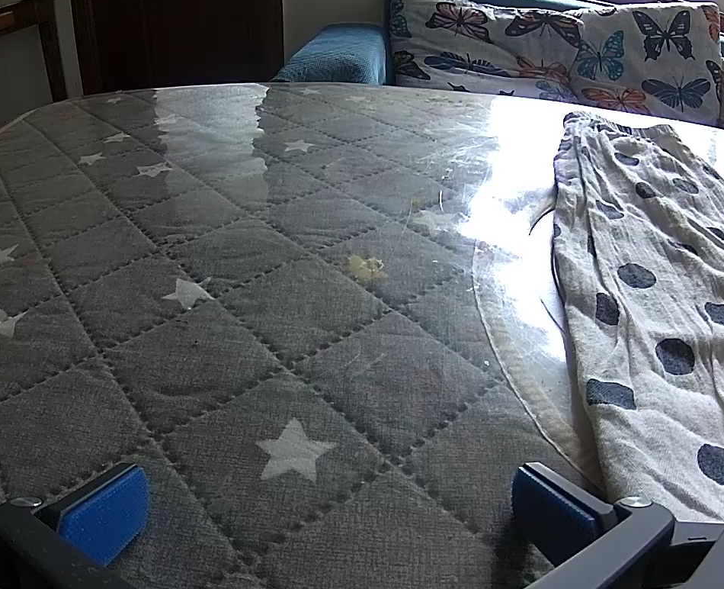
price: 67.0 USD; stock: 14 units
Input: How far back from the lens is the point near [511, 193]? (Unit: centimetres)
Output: about 33.9 centimeters
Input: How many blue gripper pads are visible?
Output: There are two blue gripper pads.
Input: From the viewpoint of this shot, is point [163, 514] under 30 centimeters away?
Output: yes
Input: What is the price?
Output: The price is 67.0 USD.
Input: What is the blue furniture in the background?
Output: A sofa
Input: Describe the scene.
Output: A gripper with blue pads is held over a table with a grey quilted, star-patterned covering under a shiny clear layer. A pale cloth item with dark spots lies on the right. Behind the table is a blue sofa with butterfly-patterned fabric on it.
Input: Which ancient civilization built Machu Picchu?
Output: The Inca civilization built Machu Picchu.
